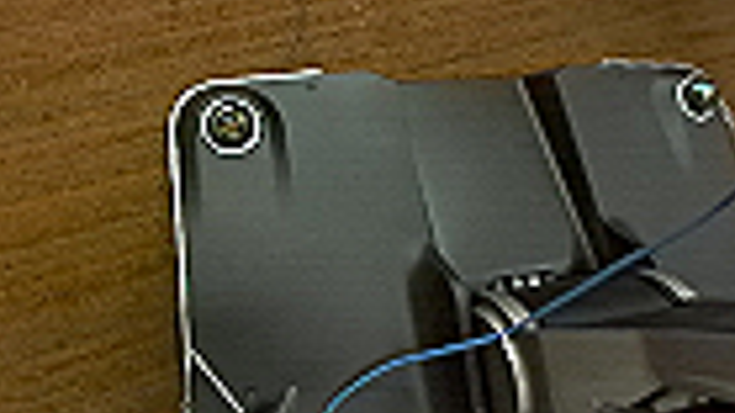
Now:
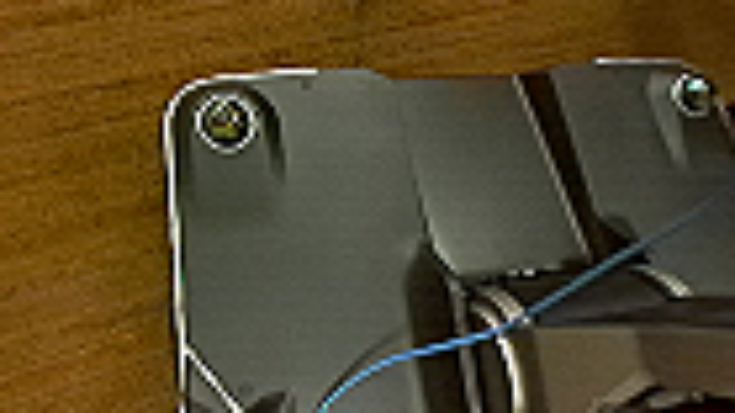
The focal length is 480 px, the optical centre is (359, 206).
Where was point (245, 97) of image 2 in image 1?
[250, 100]
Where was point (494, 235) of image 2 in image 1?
[499, 239]
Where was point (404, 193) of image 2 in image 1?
[409, 197]
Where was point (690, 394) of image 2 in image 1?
[695, 399]
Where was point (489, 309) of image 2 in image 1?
[494, 314]
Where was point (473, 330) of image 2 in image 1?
[477, 335]
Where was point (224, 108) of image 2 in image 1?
[229, 111]
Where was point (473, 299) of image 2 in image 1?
[478, 303]
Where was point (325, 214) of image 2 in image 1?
[330, 218]
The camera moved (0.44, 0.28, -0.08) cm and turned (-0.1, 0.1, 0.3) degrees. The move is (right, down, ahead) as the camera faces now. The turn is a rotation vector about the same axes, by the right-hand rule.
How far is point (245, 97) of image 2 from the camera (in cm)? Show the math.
Same point in image 1: (250, 100)
Lens distortion: small
Corrected for the turn = (250, 100) rotated by (0.1, -0.1, -0.3) degrees = (249, 100)
Parallax in x = 249 − 245 = 4 px, too small to triangulate
Estimated depth ≈ 45.3 cm
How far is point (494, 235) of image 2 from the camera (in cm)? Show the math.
Same point in image 1: (499, 239)
Lens distortion: small
Corrected for the turn = (499, 239) rotated by (0.1, -0.1, -0.3) degrees = (498, 237)
Parallax in x = 498 − 494 = 4 px, too small to triangulate
Estimated depth ≈ 50.3 cm
